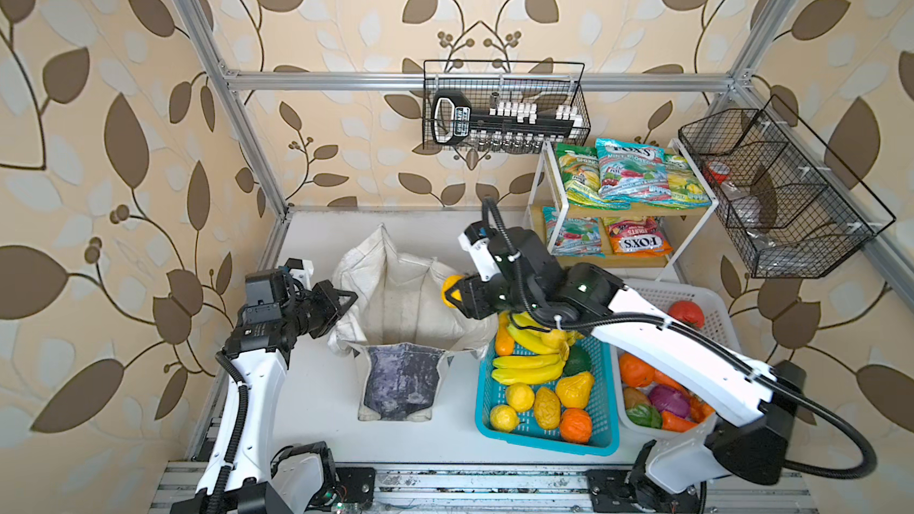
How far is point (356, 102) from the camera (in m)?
0.993
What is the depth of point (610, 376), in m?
0.795
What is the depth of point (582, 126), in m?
0.845
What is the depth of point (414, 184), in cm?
119.7
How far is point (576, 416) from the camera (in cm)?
78.0
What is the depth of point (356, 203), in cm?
125.4
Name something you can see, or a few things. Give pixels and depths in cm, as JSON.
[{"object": "teal red snack bag", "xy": [629, 172], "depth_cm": 75.7}, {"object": "yellow round fruit", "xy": [504, 418], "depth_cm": 79.0}, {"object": "black tool in basket", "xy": [453, 118], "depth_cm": 85.1}]
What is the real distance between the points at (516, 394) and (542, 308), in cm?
38.9
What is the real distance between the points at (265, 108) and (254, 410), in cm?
80.7
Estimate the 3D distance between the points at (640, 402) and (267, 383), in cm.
69.6
